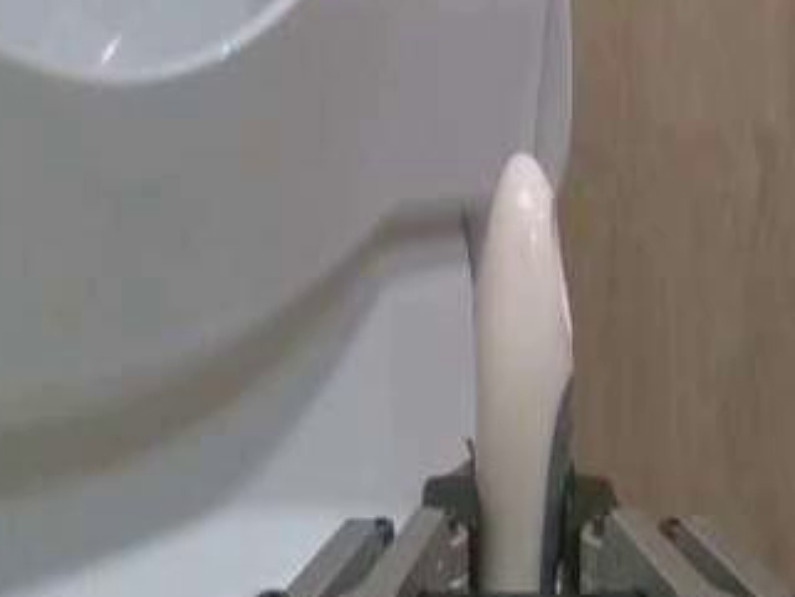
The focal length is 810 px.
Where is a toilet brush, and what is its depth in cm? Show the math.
Pixel: (521, 315)
Edges: (477, 373), (574, 372)
Size in the image = sqrt((574 - 477)**2 + (373 - 372)**2) = 97 px
Real size ~ 2.2 cm
Distance = focal length * real size / size in the image = 810 * 2.2 / 97 = 18.4 cm
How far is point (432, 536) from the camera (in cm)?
15.2
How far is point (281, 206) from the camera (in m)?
0.226
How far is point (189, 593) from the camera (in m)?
0.220
